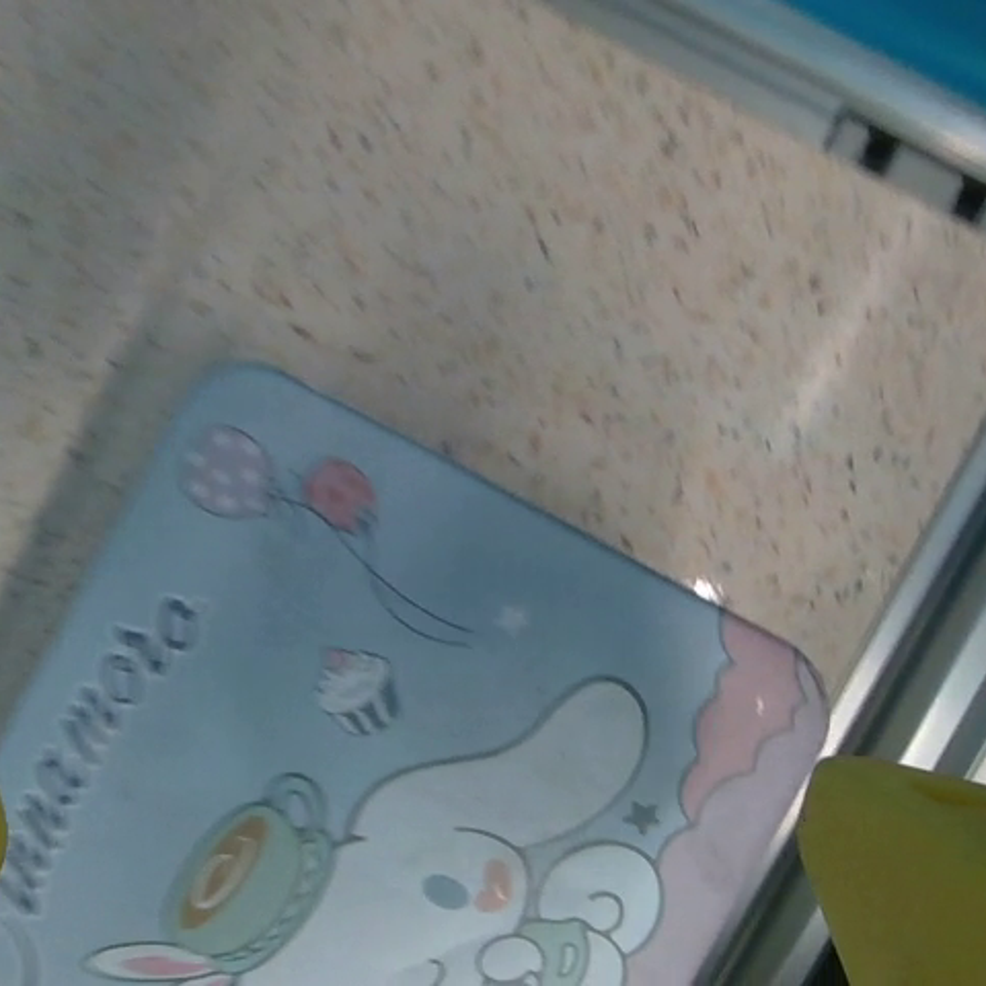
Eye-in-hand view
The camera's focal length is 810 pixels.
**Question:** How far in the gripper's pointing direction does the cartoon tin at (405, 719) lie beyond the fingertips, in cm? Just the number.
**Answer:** 4.0

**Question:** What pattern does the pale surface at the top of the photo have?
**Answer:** It is covered in small dark and tan speckles.

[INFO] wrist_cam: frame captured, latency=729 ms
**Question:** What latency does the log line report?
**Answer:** 729 ms

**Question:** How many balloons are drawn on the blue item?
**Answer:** There are two balloons drawn on it.

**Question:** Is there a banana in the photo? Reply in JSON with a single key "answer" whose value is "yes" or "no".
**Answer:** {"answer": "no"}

